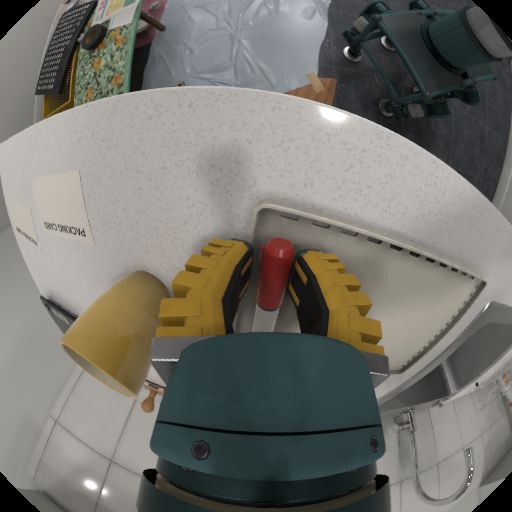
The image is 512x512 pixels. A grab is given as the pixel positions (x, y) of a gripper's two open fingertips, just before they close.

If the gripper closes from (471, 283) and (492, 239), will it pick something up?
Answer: No

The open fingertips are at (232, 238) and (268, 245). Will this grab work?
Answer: No

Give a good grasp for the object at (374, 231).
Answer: [[415, 263], [431, 234]]

